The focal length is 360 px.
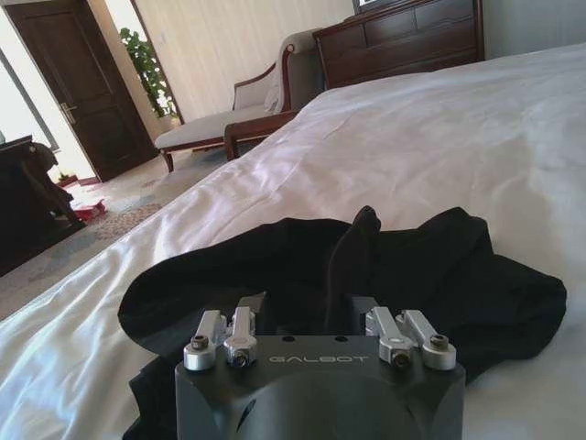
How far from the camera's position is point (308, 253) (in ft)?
1.151

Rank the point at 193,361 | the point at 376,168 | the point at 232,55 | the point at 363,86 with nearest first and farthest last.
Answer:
1. the point at 193,361
2. the point at 376,168
3. the point at 363,86
4. the point at 232,55

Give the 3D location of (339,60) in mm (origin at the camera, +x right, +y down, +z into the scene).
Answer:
(405, -1256, 2770)

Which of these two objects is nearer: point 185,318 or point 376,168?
point 185,318

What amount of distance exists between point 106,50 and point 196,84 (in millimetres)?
1384

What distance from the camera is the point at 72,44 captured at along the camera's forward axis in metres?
4.101

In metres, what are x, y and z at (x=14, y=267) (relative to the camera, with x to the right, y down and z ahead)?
(-2.086, 0.341, 2.720)

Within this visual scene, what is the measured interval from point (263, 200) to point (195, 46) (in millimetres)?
3779

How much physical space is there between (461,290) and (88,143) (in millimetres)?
4830

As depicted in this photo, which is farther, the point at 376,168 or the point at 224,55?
the point at 224,55

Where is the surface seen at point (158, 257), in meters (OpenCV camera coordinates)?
(-0.193, 0.052, 0.538)

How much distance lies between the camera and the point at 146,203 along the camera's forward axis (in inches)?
122.36

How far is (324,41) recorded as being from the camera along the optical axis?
274.3cm

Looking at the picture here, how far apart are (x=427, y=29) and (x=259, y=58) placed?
5.564 ft

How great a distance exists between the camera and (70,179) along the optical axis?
15.223ft

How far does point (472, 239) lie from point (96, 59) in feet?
16.714

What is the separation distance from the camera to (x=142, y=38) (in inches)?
172.73

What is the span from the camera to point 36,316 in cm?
47.6

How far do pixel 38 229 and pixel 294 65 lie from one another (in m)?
2.469

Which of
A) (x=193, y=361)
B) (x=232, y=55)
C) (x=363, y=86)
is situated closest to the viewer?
(x=193, y=361)

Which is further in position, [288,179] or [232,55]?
[232,55]

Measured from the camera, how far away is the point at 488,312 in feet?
0.868

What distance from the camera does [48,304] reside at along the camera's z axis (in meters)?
0.497
